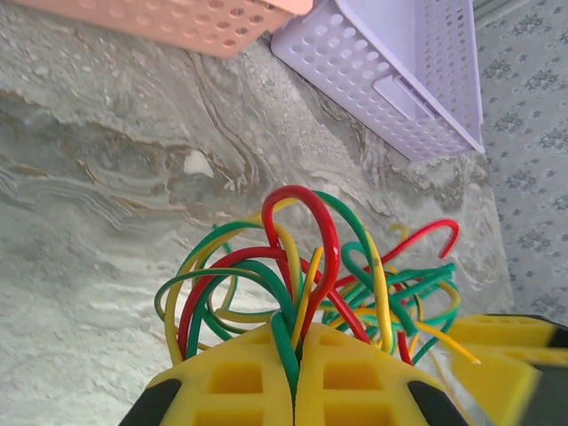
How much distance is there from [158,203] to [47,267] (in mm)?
66

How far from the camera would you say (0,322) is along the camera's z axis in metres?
0.152

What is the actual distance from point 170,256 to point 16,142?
96 mm

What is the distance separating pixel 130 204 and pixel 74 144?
4.2 centimetres

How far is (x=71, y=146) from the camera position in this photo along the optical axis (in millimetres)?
184

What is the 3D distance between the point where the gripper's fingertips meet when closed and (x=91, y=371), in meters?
0.133

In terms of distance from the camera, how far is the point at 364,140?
37.3 centimetres

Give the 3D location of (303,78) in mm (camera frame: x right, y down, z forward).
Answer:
(15, -127, 326)

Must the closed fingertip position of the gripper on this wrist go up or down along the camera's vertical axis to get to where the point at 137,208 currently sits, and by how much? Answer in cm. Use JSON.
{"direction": "up", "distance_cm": 3.8}

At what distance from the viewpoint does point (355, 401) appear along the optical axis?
0.192 ft

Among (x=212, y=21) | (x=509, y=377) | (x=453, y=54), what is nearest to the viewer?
(x=509, y=377)

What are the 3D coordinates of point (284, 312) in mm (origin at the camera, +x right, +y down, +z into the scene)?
(-1, 24, 84)

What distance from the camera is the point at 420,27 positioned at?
0.511 m

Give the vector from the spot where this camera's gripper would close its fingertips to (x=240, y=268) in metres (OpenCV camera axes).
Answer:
(-0.015, -0.019, 0.006)

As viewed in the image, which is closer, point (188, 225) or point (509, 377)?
point (509, 377)

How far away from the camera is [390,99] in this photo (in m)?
0.324

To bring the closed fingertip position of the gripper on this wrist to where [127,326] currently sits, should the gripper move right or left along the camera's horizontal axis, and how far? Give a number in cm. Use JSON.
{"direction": "left", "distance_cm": 8.8}

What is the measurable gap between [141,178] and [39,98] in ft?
0.208

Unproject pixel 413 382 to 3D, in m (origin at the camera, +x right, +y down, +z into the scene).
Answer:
(0.023, 0.031, 0.063)

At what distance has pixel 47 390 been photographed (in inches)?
6.22

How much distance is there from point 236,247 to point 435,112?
226mm

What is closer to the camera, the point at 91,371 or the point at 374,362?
the point at 374,362

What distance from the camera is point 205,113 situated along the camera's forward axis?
24.5cm

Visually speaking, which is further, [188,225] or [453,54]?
[453,54]

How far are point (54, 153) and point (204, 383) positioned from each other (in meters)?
0.168

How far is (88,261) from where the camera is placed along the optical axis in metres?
0.179

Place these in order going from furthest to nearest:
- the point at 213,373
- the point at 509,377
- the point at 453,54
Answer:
the point at 453,54, the point at 509,377, the point at 213,373
